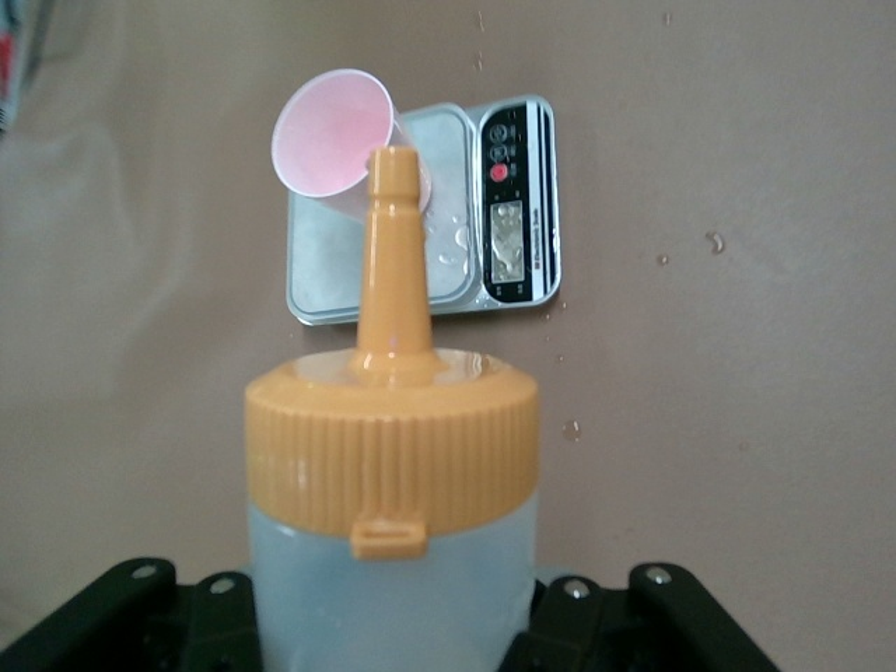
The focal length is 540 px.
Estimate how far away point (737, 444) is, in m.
0.312
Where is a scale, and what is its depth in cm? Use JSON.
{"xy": [490, 154], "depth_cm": 37.3}
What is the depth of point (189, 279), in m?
0.484
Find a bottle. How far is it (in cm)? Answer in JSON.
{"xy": [394, 444], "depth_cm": 7.1}
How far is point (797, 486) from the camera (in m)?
0.298
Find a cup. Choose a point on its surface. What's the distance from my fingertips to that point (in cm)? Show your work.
Where the fingertips would meet: pixel (415, 535), depth: about 16.4 cm
Cup: pixel (340, 115), depth: about 33.1 cm
Forward = object depth - fingertip depth = 33.1 - 16.4 = 16.7 cm
Right of the fingertips: about -5.7 cm
Down from the fingertips: about -19.6 cm
Distance = sqrt(forward^2 + right^2 + down^2) = sqrt(16.7^2 + (-5.7)^2 + (-19.6)^2) = 26.4 cm
